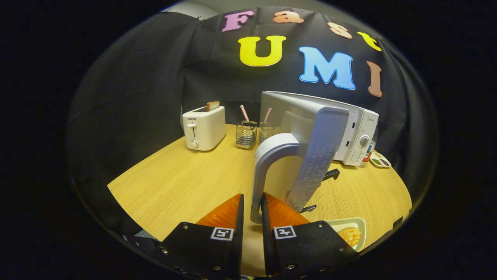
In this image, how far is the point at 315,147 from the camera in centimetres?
8.9

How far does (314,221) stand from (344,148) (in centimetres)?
30.8

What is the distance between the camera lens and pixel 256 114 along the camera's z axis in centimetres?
79.7

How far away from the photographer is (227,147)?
51.8 cm

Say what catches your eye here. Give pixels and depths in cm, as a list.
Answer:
- microwave [351,128]: 32.7 cm
- wooden table [182,182]: 29.7 cm
- toaster [205,128]: 43.3 cm

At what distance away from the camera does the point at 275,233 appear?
0.203 ft

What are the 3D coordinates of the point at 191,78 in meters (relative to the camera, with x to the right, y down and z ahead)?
(-0.454, -0.573, 0.755)

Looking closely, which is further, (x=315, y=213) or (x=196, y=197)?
(x=196, y=197)

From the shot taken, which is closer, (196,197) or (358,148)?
(196,197)

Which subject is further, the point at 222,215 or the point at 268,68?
the point at 268,68

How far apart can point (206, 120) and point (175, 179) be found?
24.9 centimetres

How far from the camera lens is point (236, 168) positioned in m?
0.381

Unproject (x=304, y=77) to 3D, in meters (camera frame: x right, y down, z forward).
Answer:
(0.307, -0.453, 0.604)

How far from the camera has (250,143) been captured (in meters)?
0.507

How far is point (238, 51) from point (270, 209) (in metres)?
0.938

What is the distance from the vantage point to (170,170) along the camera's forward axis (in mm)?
339

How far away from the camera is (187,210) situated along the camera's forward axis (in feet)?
0.707

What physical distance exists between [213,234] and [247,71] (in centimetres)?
85.9
